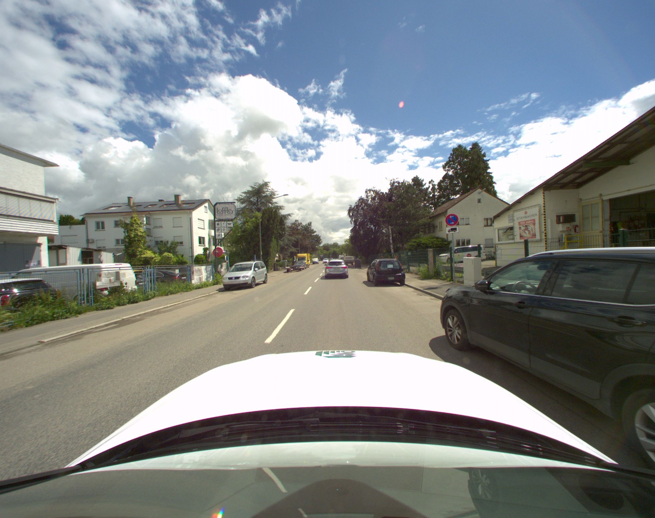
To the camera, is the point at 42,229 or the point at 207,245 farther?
the point at 207,245

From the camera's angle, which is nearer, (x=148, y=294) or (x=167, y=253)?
(x=148, y=294)

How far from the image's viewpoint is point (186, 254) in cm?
3678

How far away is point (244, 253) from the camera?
1289 inches

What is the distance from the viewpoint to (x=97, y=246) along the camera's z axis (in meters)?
36.8

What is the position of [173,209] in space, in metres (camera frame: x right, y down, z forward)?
(-23.79, -7.07, 36.76)

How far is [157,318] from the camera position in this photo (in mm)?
7319

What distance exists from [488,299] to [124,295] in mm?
12809

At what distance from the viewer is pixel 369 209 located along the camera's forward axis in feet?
142

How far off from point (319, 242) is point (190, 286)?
59.9 metres

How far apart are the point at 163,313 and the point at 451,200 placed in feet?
138

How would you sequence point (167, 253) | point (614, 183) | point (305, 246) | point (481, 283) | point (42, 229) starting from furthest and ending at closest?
point (305, 246) → point (167, 253) → point (42, 229) → point (614, 183) → point (481, 283)

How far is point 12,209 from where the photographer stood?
14.8 m

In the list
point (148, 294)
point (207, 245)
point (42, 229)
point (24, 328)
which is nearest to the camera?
point (24, 328)

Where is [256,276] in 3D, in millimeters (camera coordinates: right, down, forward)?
(-4814, 1196, 15548)

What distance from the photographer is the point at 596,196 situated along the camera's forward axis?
14081 mm

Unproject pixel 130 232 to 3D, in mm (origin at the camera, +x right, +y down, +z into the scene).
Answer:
(-26036, -3213, 31652)

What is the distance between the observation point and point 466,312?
366 cm

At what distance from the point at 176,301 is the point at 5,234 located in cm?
1469

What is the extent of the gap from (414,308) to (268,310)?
14.2 ft

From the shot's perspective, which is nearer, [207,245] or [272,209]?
[272,209]

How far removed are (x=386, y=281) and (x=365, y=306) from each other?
6.26 metres

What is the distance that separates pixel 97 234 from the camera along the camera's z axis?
36.6m
